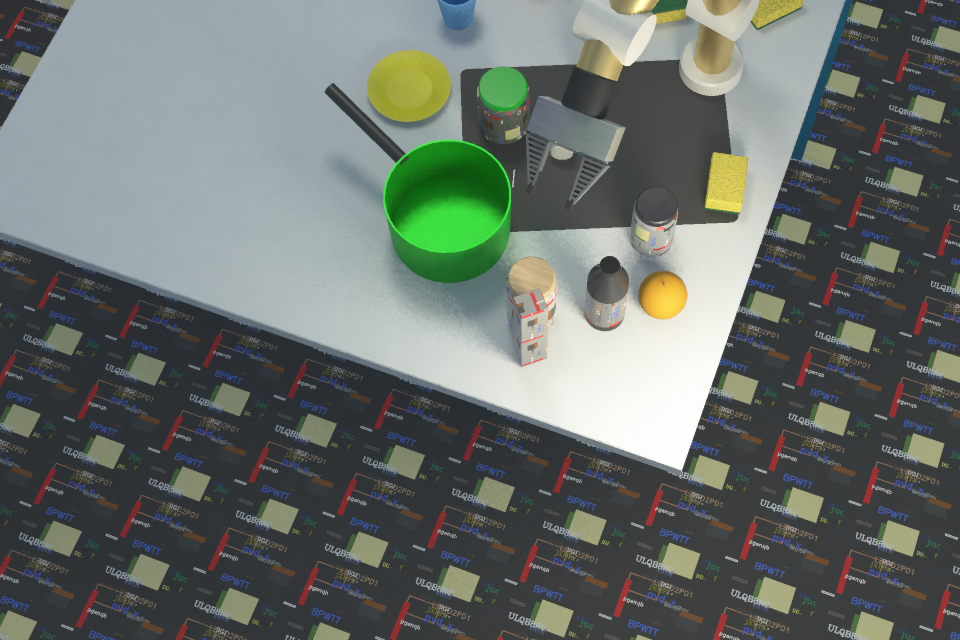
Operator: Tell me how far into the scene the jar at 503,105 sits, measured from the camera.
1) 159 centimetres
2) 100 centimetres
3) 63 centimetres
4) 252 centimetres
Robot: 4
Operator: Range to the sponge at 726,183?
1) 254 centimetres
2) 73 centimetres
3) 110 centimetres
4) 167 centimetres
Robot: 1
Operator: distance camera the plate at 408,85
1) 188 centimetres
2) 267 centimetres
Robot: 2
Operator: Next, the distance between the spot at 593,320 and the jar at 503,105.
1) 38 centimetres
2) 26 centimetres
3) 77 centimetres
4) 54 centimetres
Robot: 1
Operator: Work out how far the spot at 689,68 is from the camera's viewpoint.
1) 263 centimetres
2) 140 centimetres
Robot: 1
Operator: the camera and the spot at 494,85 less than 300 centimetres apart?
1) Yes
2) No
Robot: 1
